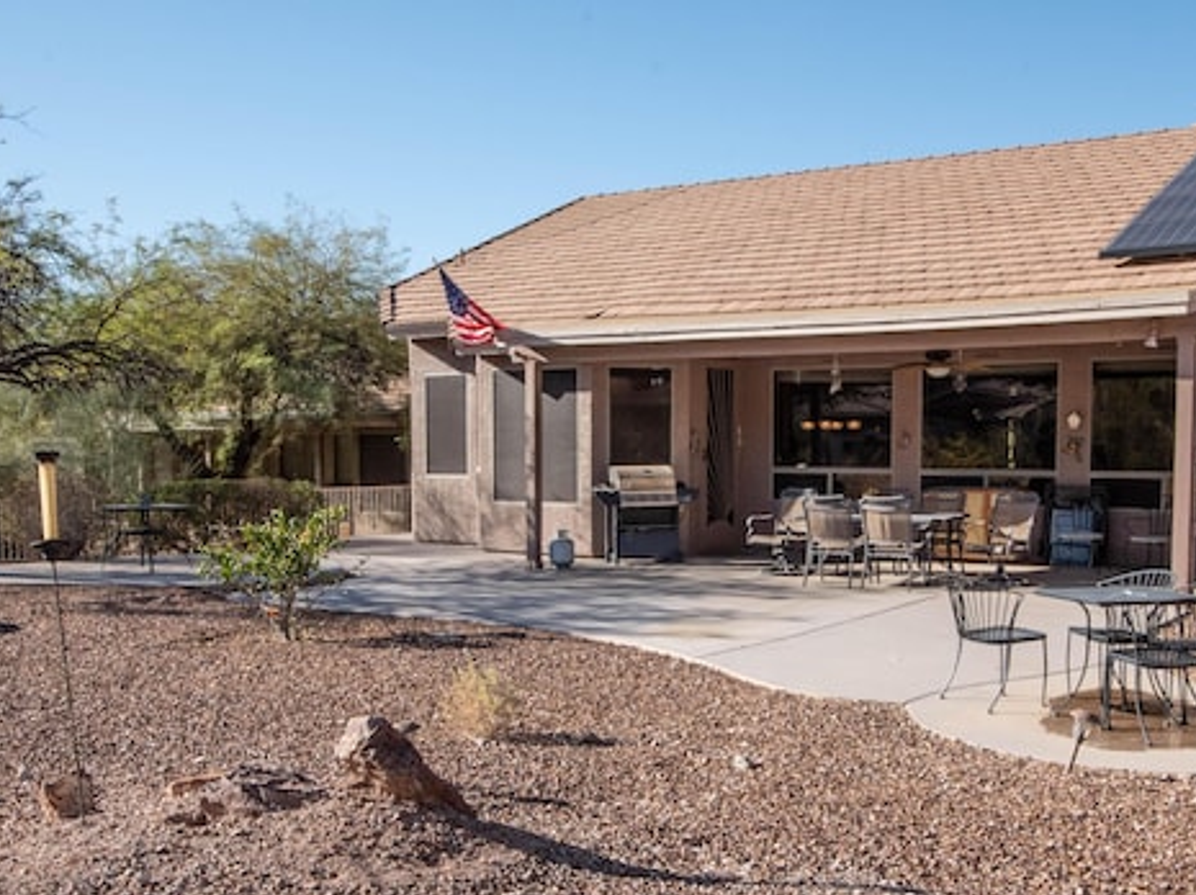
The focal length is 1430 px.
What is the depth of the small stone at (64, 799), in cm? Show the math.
Edge pixels: (39, 796), (96, 796)
Actual size ~ 26.5 cm
Size in pixels = 96 - 39 = 57 px
Depth = focal length * actual size / size in pixels = 1430 * 26.5 / 57 = 664.8 cm
